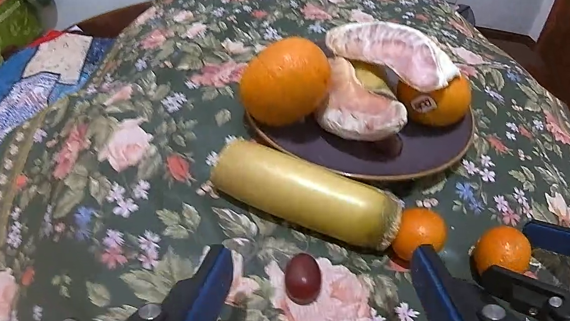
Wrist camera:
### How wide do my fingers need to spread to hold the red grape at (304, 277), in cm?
1.9 centimetres

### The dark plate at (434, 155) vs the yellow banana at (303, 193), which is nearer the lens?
It looks like the yellow banana is nearer.

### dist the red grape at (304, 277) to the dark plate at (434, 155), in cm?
Best guess: 13.4 centimetres.

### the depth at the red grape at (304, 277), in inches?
5.8 inches or so.

